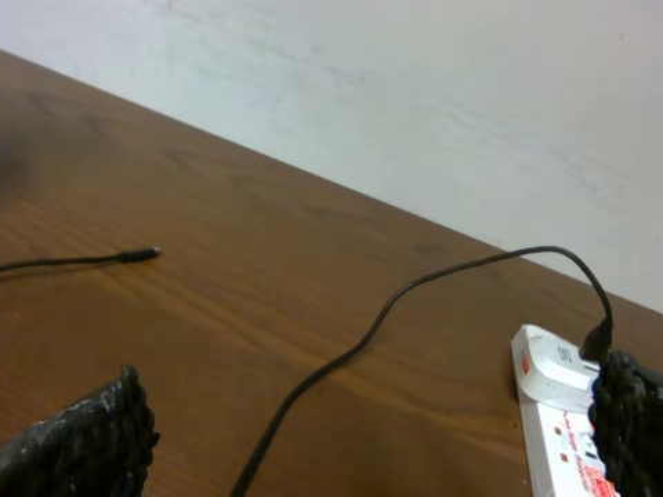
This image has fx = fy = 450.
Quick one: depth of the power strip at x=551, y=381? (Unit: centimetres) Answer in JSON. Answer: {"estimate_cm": 31.4}
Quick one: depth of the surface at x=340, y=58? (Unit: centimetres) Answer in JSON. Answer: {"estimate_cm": 55.6}
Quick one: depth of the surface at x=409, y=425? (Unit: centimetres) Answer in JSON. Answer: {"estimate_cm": 31.0}
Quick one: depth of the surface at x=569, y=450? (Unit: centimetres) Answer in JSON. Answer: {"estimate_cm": 29.4}
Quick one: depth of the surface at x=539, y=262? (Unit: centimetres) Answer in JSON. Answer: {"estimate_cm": 60.0}
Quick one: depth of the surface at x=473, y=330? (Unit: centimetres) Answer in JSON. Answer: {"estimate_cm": 42.6}
